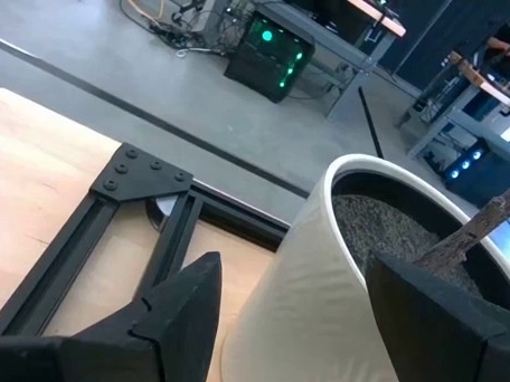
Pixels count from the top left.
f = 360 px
For alignment with the plant pot near (305,355), how should the TCP move across and up or down in its own frame?
Answer: right by 0.3in, down by 2.1in
How much approach distance remains between the fingertips and the plant pot near (305,355)?
Answer: 0.8in
